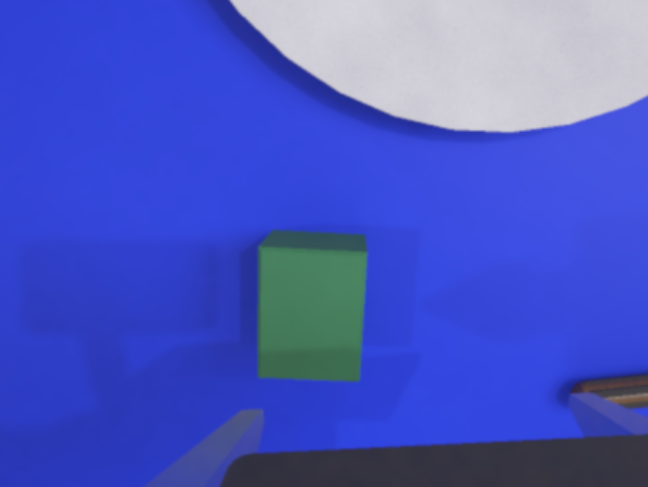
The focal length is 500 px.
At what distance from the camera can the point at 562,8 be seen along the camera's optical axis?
0.169m

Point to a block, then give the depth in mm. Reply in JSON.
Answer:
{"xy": [311, 305], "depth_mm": 172}

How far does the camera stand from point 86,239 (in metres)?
0.206

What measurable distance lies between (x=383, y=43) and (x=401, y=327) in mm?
110

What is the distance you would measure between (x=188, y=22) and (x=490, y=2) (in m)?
0.107

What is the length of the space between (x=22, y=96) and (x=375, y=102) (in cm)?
13.0

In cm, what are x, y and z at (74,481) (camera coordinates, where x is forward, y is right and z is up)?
(23.1, -10.9, -10.5)

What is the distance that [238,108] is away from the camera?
0.191 meters

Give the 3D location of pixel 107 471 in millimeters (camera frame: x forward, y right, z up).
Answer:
(229, -95, -100)

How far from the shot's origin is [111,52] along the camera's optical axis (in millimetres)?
190

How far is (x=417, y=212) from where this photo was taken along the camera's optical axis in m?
0.195

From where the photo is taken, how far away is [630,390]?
0.193 metres

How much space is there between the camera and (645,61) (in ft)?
0.543

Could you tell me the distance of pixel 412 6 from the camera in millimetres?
171

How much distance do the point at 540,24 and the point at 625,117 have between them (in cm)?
5.0
